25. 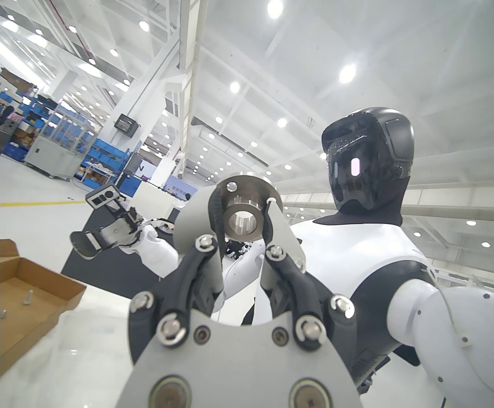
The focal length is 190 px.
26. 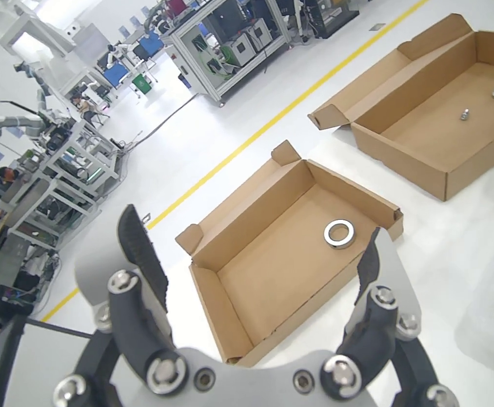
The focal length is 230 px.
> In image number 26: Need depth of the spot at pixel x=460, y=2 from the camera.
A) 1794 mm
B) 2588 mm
A
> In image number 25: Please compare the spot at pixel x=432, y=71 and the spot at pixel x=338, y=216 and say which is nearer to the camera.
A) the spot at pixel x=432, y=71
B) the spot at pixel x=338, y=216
B
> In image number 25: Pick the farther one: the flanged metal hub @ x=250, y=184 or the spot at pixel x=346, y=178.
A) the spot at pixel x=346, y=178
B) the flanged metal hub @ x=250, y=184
A
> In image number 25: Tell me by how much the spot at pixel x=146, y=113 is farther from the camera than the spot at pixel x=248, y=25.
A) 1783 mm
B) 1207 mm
A
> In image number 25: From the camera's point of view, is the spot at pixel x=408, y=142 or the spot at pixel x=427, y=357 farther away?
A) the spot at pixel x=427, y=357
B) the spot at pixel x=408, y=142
B
